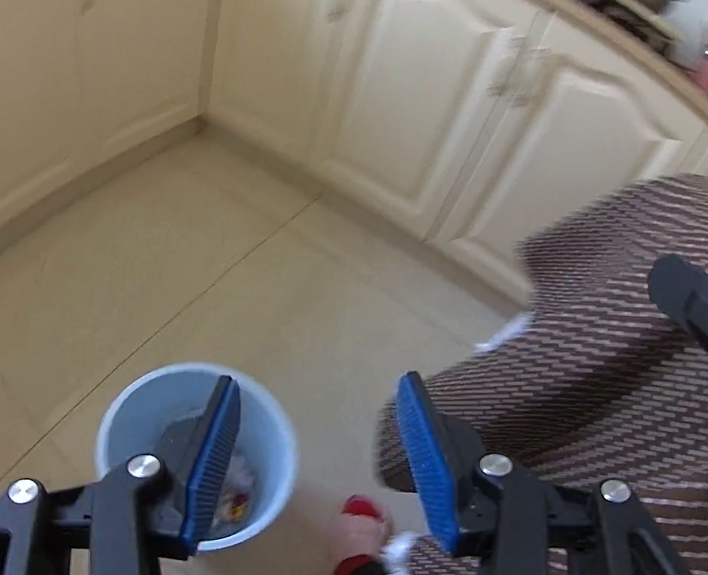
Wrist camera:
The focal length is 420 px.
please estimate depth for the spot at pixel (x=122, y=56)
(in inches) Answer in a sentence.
The spot at pixel (x=122, y=56) appears at a camera distance of 30.8 inches.
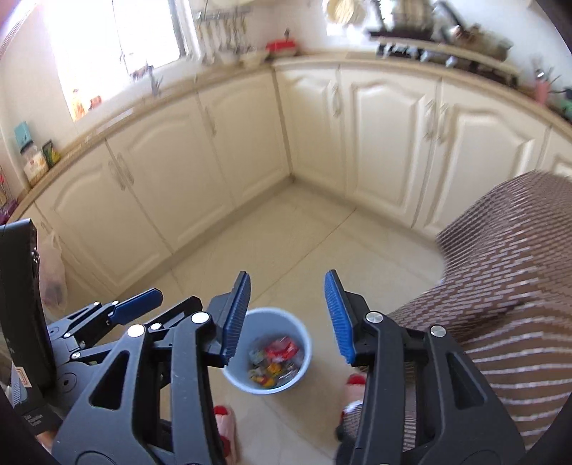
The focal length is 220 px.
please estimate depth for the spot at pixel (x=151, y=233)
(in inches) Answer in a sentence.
The spot at pixel (x=151, y=233) appears at a camera distance of 35.3 inches.
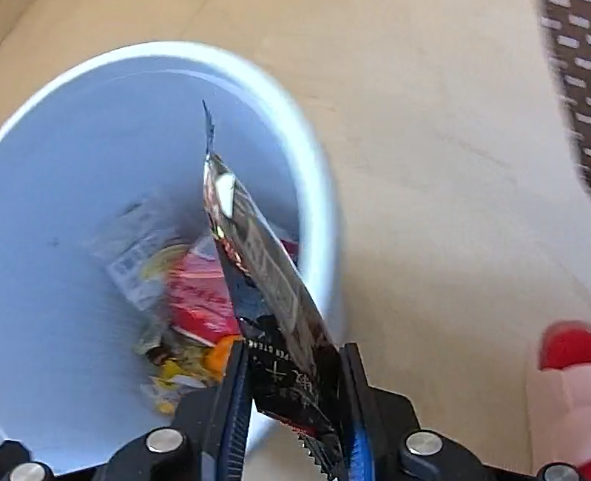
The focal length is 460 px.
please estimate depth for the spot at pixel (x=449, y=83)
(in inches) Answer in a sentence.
The spot at pixel (x=449, y=83) appears at a camera distance of 18.4 inches.
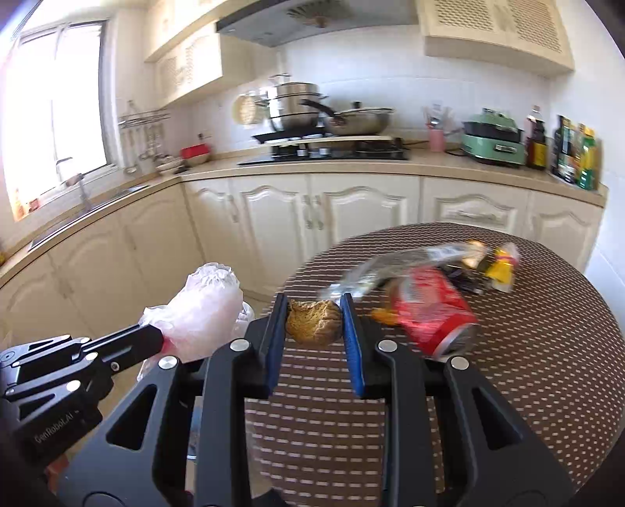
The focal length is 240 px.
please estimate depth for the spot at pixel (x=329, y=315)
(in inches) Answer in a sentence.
The spot at pixel (x=329, y=315) appears at a camera distance of 4.4 inches.
